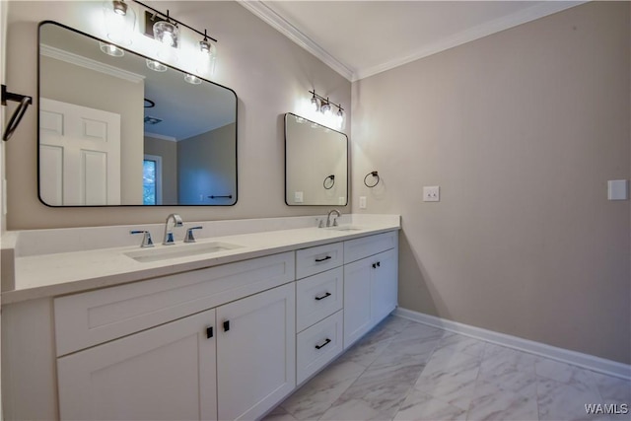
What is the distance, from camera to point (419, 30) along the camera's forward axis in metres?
2.03

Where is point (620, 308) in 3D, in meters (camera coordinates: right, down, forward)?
(1.80, 0.58, 1.59)

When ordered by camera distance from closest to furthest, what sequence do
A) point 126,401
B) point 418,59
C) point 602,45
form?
point 126,401
point 602,45
point 418,59

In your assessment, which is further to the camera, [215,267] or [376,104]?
[376,104]

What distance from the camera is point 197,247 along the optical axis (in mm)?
1357

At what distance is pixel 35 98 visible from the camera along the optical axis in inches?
41.0

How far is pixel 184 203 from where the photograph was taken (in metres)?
1.46

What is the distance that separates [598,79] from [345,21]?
1.63m

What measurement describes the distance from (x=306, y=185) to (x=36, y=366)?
1.77m

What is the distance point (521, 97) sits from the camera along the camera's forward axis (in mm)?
1865

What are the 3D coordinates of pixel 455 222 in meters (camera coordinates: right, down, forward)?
(1.11, 0.09, 2.14)

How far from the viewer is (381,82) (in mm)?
2523

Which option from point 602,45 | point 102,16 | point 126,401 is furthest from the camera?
point 602,45

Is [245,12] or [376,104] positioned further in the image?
[376,104]

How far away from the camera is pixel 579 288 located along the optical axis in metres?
1.71

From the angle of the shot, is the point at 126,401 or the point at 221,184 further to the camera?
the point at 221,184

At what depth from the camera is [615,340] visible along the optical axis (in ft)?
5.27

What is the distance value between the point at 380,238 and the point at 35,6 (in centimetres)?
216

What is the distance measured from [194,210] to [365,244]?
44.5 inches

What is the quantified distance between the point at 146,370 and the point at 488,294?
2.17 meters

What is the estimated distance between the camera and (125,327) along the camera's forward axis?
804 millimetres

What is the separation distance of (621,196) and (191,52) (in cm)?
259

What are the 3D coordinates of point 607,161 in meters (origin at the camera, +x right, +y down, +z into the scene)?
(1.74, -0.29, 1.60)
